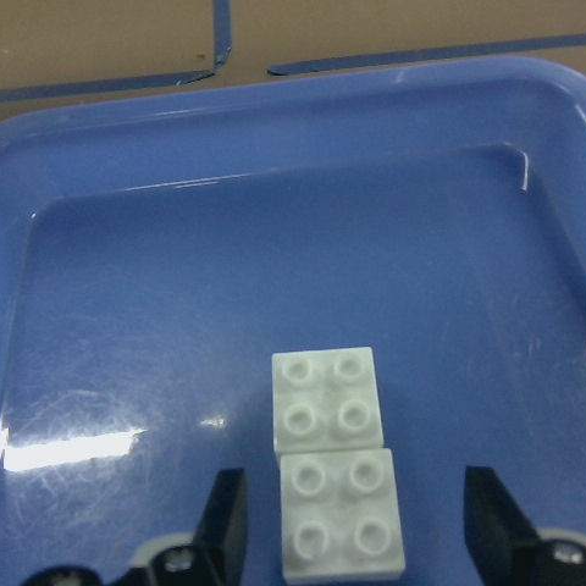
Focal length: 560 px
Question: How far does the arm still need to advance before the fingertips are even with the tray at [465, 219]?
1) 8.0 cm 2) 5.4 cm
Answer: 1

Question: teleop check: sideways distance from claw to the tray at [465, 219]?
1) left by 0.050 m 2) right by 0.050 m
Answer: 2

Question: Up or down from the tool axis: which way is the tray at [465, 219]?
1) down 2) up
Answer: 2

